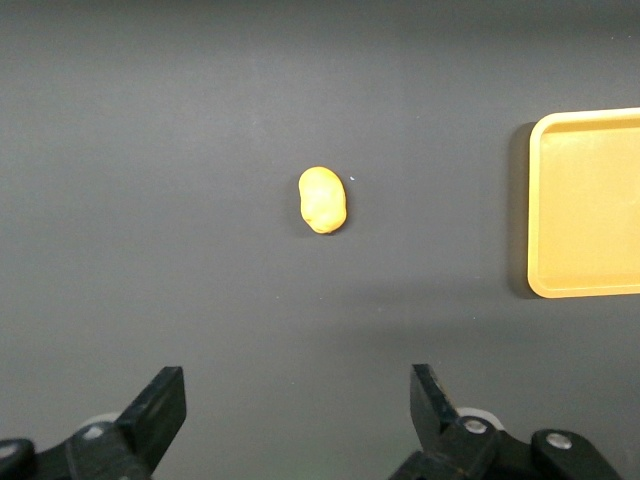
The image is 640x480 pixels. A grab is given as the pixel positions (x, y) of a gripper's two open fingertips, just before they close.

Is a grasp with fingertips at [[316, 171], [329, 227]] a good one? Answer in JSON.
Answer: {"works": false, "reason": "slips"}

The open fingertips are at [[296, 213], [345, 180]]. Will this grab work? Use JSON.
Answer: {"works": true}

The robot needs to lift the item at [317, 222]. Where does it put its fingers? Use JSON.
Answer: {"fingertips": [[294, 201], [351, 198]]}

